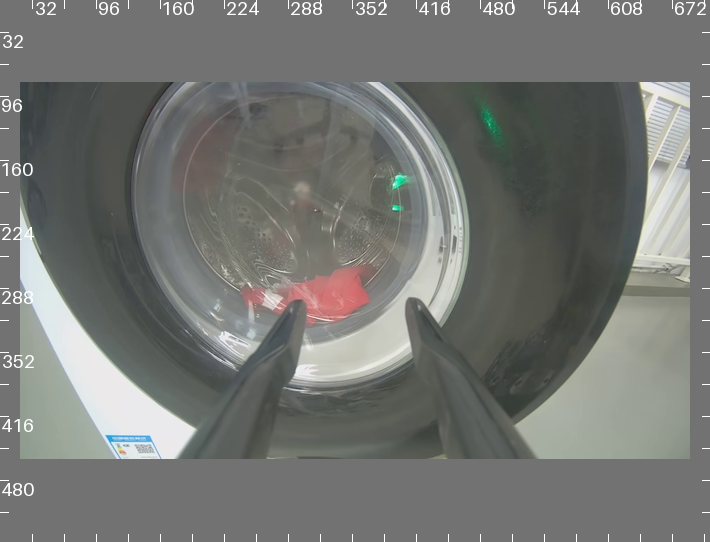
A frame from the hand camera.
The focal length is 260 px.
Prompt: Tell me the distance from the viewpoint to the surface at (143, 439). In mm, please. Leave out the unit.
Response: 369

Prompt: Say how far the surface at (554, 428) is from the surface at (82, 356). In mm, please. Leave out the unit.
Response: 910

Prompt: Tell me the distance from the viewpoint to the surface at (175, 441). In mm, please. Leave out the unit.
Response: 377

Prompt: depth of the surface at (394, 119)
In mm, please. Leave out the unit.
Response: 242

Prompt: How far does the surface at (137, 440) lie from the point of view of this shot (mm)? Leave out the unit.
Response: 369

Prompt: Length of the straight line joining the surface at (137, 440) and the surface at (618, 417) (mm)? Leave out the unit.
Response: 1063

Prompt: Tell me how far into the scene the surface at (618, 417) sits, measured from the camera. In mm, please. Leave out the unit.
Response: 619

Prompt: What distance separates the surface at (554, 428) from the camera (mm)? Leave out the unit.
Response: 584

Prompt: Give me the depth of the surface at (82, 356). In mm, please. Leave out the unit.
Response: 292

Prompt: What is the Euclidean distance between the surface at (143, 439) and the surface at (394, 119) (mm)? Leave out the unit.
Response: 561

